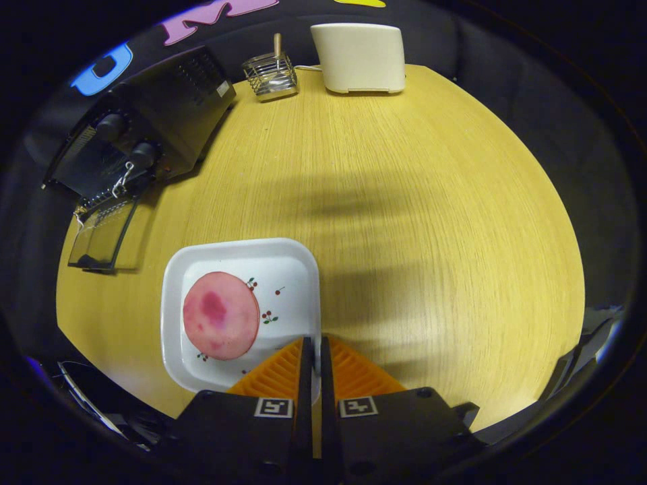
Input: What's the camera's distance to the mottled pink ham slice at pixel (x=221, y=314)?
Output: That's 16.4 centimetres.
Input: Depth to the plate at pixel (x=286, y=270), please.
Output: 17.4 centimetres or so.
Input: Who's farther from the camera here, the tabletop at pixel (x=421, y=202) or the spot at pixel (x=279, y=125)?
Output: The spot at pixel (x=279, y=125) lies farther out.
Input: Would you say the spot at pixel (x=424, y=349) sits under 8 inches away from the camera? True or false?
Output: true
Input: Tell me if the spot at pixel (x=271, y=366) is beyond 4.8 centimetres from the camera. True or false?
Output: true
